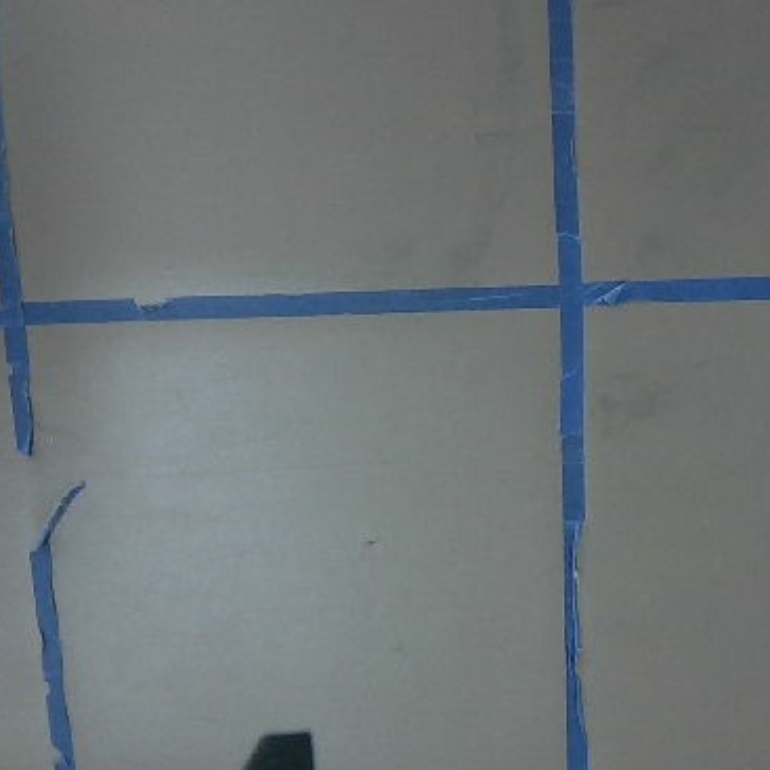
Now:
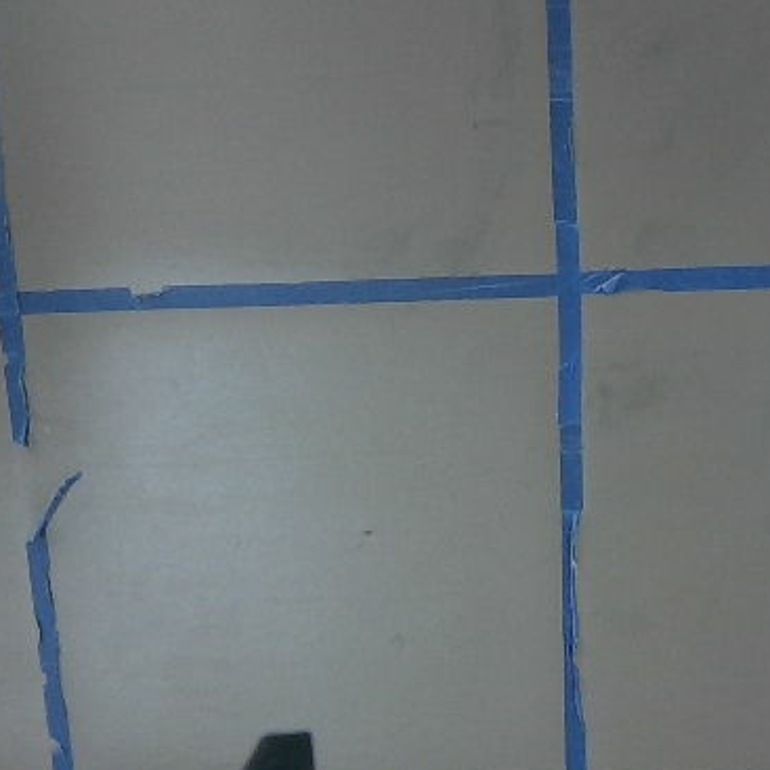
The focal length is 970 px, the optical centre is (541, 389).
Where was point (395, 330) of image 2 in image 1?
[398, 341]
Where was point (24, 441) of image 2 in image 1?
[28, 452]
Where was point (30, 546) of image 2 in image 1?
[34, 556]
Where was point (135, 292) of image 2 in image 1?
[139, 303]
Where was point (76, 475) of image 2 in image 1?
[79, 485]
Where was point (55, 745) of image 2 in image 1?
[58, 755]
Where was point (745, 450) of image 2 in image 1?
[747, 460]
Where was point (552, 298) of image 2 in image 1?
[555, 310]
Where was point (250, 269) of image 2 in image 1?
[254, 280]
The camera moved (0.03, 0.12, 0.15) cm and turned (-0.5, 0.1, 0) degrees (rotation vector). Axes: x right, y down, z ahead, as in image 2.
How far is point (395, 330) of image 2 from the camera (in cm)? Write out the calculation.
Match in image 1: (398, 341)
Lens distortion: small
Corrected for the turn = (398, 341) rotated by (0.5, -0.1, 0) degrees = (396, 332)
Disparity in y = 332 - 330 = 2 px, too small to triangulate
Estimated depth ≈ 42.6 cm
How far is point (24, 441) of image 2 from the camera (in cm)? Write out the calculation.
Match in image 1: (28, 452)
Lens distortion: small
Corrected for the turn = (28, 452) rotated by (0.5, -0.1, 0) degrees = (26, 444)
Disparity in y = 444 - 441 = 3 px, too small to triangulate
Estimated depth ≈ 43.7 cm
